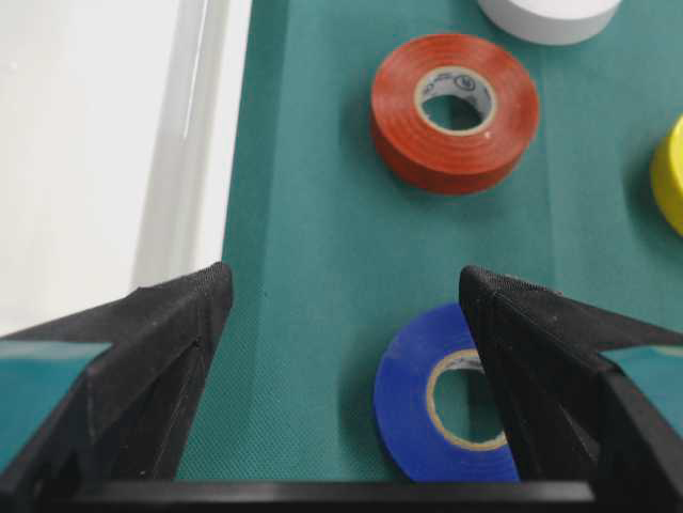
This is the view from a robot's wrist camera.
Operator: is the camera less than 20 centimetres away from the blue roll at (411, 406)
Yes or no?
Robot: no
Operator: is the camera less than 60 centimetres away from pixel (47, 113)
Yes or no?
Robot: yes
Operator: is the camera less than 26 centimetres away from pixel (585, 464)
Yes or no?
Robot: yes
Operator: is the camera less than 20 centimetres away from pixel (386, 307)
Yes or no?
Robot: no
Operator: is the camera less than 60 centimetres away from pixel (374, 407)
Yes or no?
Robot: yes
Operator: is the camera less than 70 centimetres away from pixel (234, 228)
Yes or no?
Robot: yes
